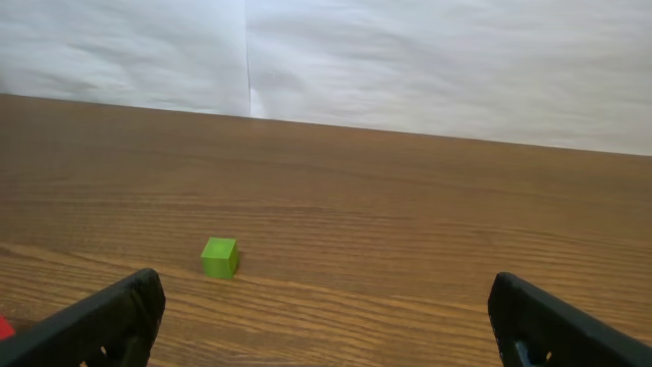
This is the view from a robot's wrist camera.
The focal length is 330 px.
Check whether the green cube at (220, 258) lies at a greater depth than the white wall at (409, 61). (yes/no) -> no
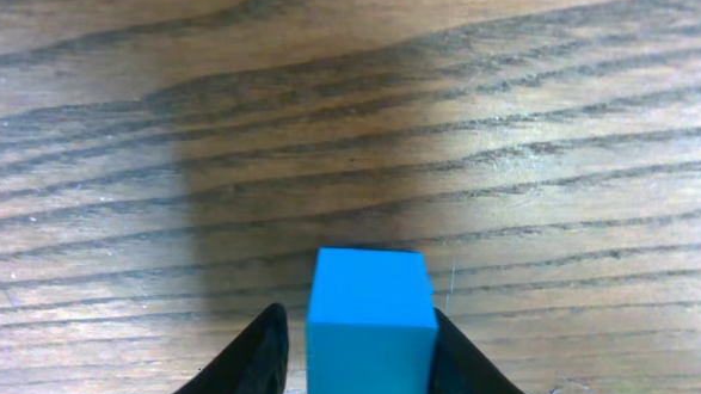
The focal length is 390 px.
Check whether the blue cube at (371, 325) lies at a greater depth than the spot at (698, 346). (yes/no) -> no
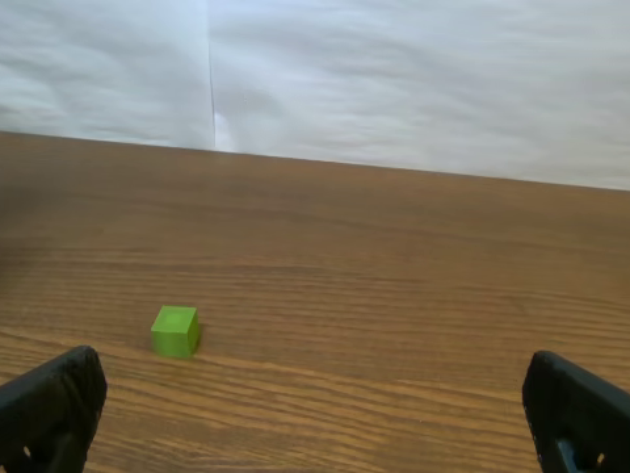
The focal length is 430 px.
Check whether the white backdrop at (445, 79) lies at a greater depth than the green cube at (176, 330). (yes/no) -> yes
